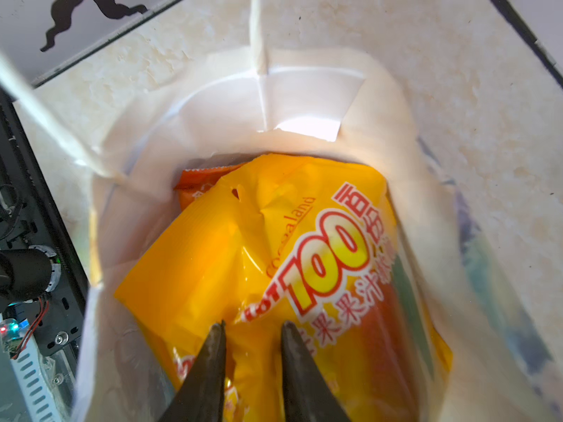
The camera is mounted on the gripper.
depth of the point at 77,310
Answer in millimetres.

286 millimeters.

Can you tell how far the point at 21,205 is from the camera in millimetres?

292 millimeters.

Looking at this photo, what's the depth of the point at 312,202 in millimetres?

113 millimeters.

